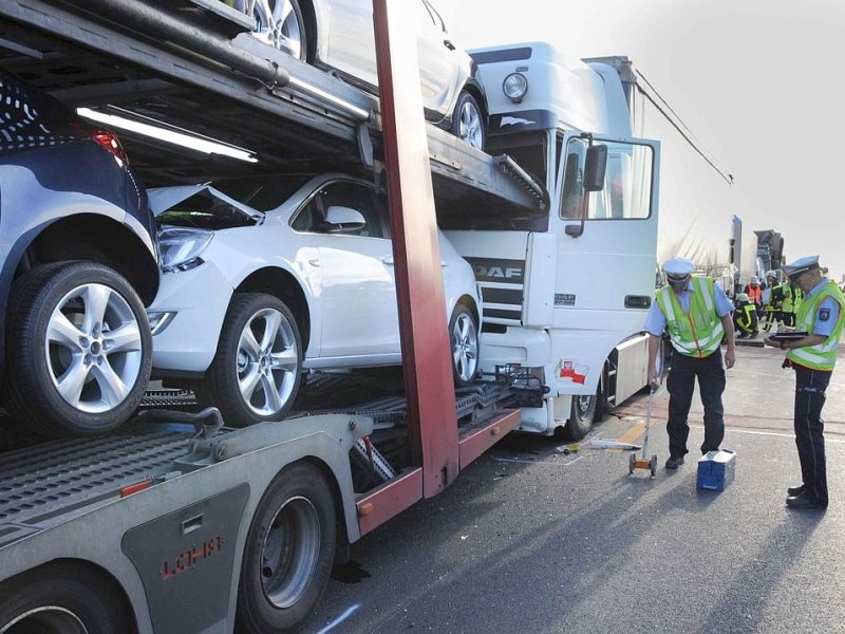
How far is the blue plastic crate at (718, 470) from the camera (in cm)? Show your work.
Endpoints: (717, 450), (717, 492)
True size ≈ 31.2 cm
Apparent size = 492 - 450 = 42 px
Focal length ≈ 800 px
Depth = focal length * true size / apparent size = 800 * 31.2 / 42 = 594.3 cm
